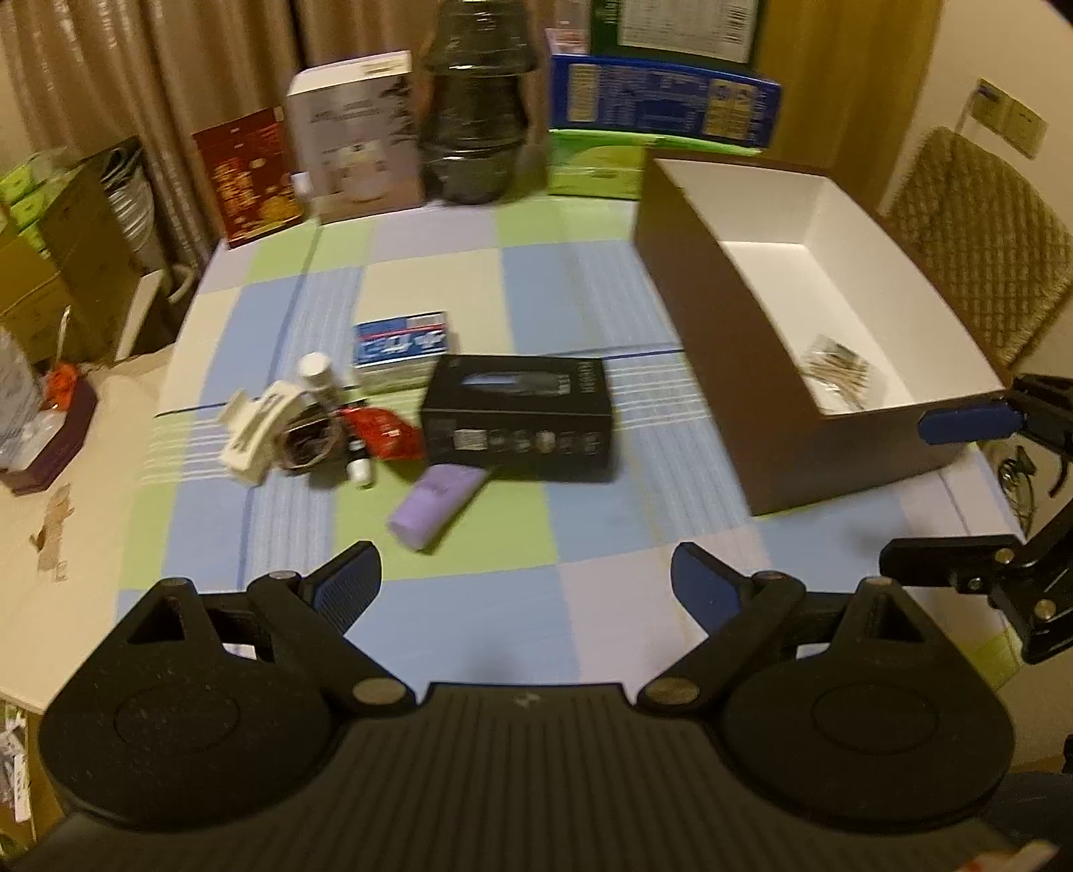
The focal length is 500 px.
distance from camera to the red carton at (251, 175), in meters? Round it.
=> 0.46 meters
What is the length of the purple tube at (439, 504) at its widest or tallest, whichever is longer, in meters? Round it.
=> 0.07 meters
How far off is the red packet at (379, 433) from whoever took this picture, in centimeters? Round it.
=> 34 centimeters
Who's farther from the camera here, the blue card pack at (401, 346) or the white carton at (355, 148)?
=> The white carton
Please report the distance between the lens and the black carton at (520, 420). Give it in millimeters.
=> 313 millimeters
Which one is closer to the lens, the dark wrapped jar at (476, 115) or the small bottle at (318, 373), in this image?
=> The small bottle
